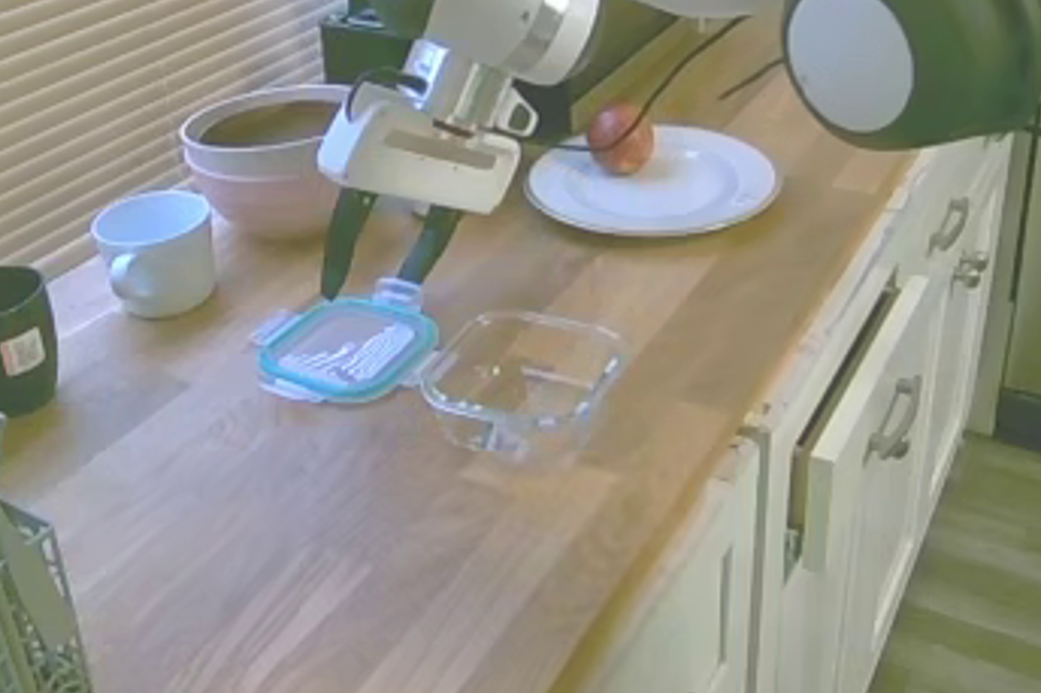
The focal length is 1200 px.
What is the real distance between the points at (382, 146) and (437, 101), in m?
0.057
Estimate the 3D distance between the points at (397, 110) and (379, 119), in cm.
1.8
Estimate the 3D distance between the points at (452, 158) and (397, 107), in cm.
8.6
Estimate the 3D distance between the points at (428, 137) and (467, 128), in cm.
3.3
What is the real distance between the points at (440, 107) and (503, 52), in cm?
10.7
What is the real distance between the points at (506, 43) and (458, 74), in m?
0.098
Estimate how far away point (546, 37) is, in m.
0.855
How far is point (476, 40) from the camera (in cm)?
84.6
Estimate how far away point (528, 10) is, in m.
0.843
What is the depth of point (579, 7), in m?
0.861
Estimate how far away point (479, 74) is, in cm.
94.5
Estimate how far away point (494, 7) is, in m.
0.832
